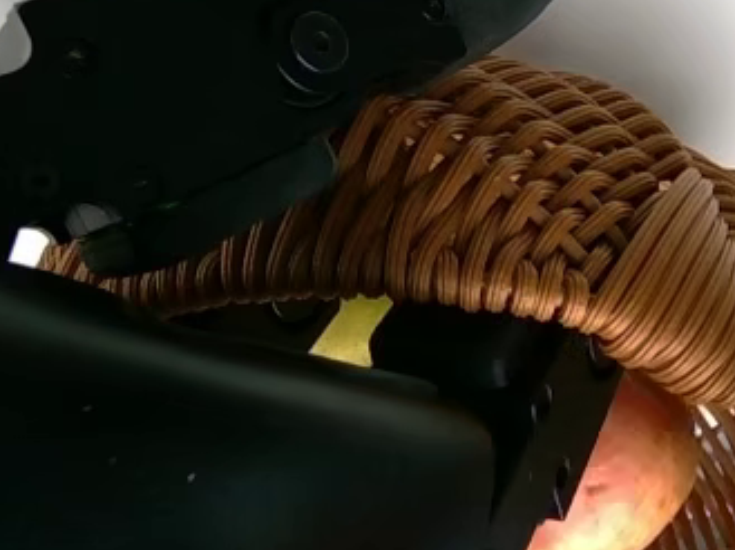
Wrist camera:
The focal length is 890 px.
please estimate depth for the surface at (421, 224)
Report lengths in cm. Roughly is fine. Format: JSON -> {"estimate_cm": 10}
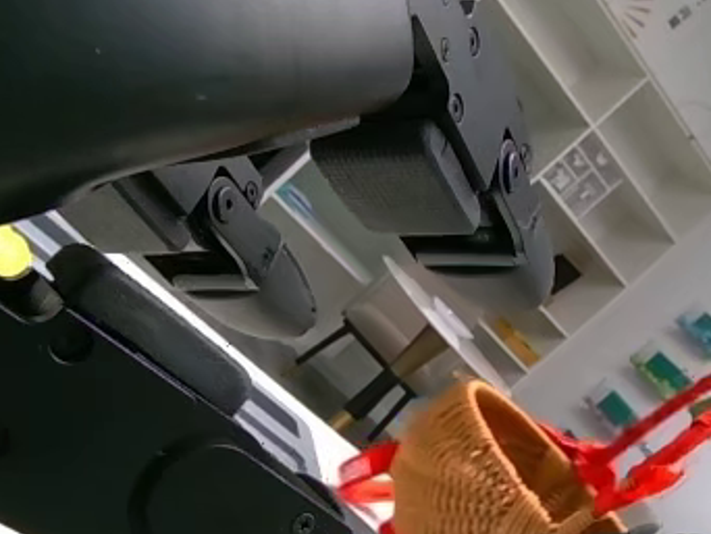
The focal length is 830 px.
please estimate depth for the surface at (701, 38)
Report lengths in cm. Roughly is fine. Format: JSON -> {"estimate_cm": 381}
